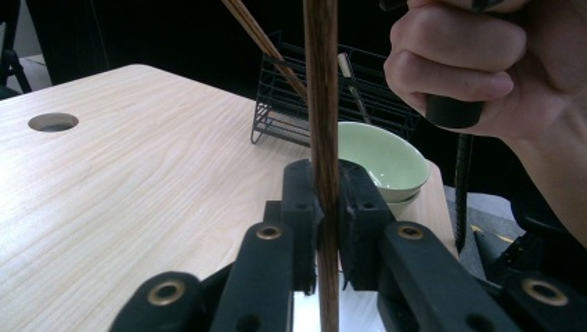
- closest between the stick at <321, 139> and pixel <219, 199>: stick at <321, 139>
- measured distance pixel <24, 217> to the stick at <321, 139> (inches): 11.9
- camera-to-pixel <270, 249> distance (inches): 2.6
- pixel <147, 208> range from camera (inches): 11.7
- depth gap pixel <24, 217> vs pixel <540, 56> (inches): 4.3
